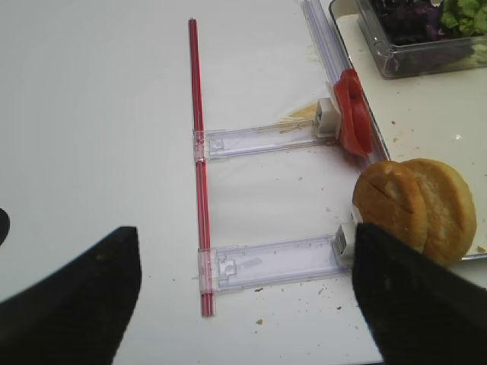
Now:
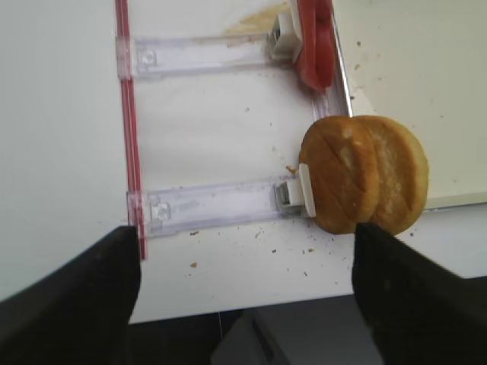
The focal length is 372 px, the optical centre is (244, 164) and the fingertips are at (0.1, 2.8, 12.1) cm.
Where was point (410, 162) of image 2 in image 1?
[451, 186]
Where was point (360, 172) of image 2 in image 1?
[404, 196]
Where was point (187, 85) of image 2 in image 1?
[248, 162]
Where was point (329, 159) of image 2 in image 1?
[377, 198]
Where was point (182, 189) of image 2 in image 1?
[246, 247]
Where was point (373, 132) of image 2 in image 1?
[413, 171]
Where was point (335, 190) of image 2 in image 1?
[388, 224]
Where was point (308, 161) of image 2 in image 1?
[359, 208]
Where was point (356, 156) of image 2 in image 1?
[399, 184]
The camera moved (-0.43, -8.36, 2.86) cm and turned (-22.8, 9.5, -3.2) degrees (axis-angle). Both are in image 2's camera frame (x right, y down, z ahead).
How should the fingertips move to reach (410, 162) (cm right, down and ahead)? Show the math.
Same point in image 1: (451, 186)
Lens distortion: small
Corrected for the turn = (451, 186) rotated by (22.8, -9.5, 3.2) degrees = (387, 47)
Disparity in y = 47 − 162 = -115 px
Pixels from centre = 47 − 164 = -117 px
Depth = (focal length × move down − pixels from centre × move ahead) / disparity = (372 × (-8.36) − (-117) × 2.86) / (-115) = (-3109.92 − (-334.62)) / (-115) = -2775.3 / (-115) = 24.1 cm
Right of the camera = (x − centre x) × depth / focal length = (410 − 244) × 24.1 / 372 = 10.8 cm
Down from the camera = (y − centre y) × depth / focal length = (162 − 164) × 24.1 / 372 = -0.1 cm
From the fingertips = (right, down, depth) − fingertips = (10.8, -0.1, 24.1) − (0.1, 2.8, 12.1) = (10.7, -2.9, 12.0) cm
Between the fingers? no
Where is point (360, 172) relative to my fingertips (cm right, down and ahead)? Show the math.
Same point in image 1: (404, 196)
Lens distortion: small
Corrected for the turn = (404, 196) rotated by (22.8, -9.5, 3.2) degrees = (342, 53)
Disparity in y = 53 − 172 = -119 px
Pixels from centre = 53 − 164 = -111 px
Depth = (focal length × move down − pixels from centre × move ahead) / disparity = (372 × (-8.36) − (-111) × 2.86) / (-119) = (-3109.92 − (-317.46)) / (-119) = -2792.46 / (-119) = 23.5 cm
Right of the camera = (x − centre x) × depth / focal length = (360 − 244) × 23.5 / 372 = 7.3 cm
Down from the camera = (y − centre y) × depth / focal length = (172 − 164) × 23.5 / 372 = 0.5 cm
From the fingertips = (right, down, depth) − fingertips = (7.3, 0.5, 23.5) − (0.1, 2.8, 12.1) = (7.2, -2.3, 11.4) cm
Between the fingers? no
